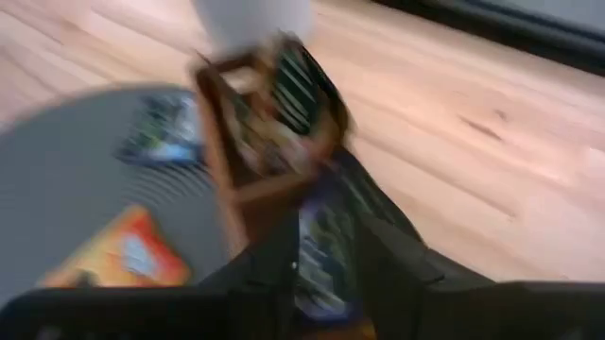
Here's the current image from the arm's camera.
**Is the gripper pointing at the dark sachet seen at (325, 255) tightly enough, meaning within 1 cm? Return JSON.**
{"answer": false}

